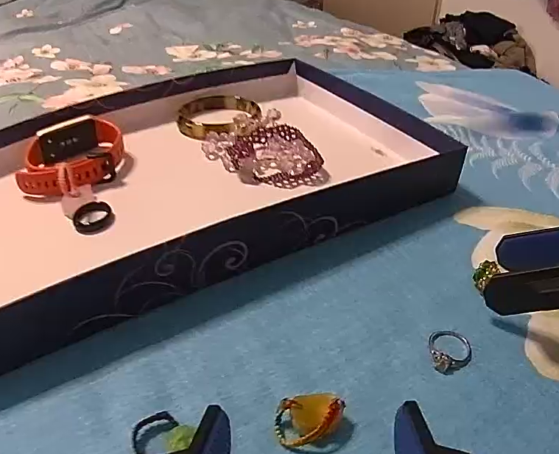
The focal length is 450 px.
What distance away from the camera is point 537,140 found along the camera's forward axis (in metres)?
0.35

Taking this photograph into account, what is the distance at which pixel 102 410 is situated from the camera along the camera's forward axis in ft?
0.46

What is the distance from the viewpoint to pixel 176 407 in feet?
0.47

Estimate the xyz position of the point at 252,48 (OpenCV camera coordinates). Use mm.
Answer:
(-58, -360, 860)

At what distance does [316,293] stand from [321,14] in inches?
45.39

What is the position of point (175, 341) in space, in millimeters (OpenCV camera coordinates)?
(-40, 43, 168)

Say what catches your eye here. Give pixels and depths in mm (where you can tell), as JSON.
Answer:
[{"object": "yellow-orange ring", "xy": [310, 420]}, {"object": "orange watch", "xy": [71, 157]}, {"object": "gold bangle", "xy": [220, 115]}, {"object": "black ring", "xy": [95, 218]}, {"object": "silver ring", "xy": [448, 350]}, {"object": "dark blue tray", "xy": [188, 260], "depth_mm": 177}]

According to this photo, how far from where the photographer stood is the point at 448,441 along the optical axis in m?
0.14

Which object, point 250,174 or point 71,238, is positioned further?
point 250,174

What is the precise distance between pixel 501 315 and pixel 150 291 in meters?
0.14

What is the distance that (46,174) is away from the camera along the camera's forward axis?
237 millimetres

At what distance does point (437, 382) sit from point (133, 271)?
122 mm

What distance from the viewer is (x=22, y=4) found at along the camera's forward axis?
1391mm

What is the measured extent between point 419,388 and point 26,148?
11.14 inches

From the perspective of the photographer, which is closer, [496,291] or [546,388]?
[546,388]

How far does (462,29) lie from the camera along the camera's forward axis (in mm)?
1536

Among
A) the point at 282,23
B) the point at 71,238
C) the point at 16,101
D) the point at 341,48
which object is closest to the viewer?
the point at 71,238

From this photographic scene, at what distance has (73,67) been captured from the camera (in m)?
0.71
